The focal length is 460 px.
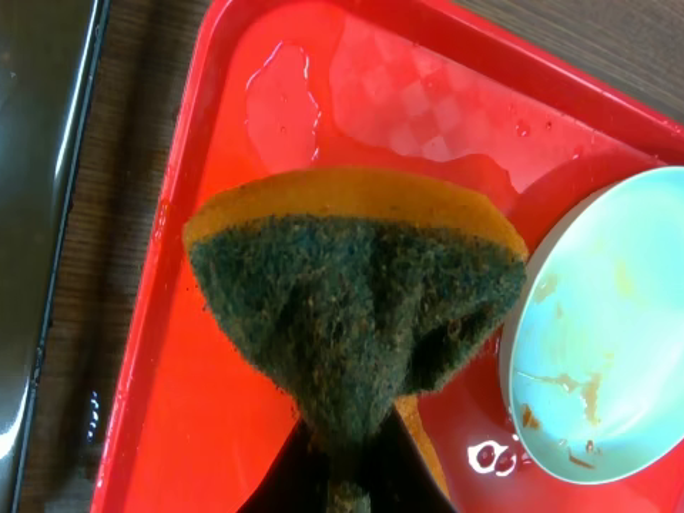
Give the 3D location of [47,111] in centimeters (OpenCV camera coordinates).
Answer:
(-9.6, -4.7, 15.2)

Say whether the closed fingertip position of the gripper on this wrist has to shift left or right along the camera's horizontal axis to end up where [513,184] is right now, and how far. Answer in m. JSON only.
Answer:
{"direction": "right", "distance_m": 0.082}

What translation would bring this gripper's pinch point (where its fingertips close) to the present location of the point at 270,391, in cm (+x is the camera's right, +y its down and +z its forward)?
(-3.3, 2.5, 10.8)

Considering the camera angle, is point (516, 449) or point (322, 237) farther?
point (516, 449)

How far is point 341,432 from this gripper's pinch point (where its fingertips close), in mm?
24

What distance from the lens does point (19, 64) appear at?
0.147m

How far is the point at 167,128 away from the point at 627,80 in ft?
0.737

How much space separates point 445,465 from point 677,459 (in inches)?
8.00

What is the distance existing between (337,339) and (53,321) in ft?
0.461

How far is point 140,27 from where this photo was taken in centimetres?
15.7

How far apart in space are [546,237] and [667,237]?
8.4 centimetres

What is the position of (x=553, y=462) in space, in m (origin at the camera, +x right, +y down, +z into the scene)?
(0.121, 0.118, 0.260)

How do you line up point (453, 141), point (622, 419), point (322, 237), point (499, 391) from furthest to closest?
1. point (622, 419)
2. point (499, 391)
3. point (453, 141)
4. point (322, 237)

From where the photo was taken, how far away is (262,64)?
0.564 ft

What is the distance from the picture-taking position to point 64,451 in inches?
7.11

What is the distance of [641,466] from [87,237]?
13.11 inches

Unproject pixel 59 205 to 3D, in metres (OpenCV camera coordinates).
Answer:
(-0.097, -0.017, 0.159)

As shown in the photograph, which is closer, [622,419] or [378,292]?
[378,292]

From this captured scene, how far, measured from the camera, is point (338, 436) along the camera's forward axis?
0.238 feet

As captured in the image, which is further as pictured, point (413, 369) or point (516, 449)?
point (516, 449)

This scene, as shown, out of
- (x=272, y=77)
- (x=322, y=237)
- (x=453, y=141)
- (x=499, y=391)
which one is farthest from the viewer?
(x=499, y=391)

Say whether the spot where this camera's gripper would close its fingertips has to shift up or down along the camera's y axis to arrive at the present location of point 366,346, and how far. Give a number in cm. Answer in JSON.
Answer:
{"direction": "up", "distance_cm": 2.0}

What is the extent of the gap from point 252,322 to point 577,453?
10.81 inches

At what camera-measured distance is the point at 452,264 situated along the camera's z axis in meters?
0.075

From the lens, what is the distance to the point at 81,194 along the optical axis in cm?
16.2

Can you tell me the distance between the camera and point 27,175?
0.154m

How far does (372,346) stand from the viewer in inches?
2.90
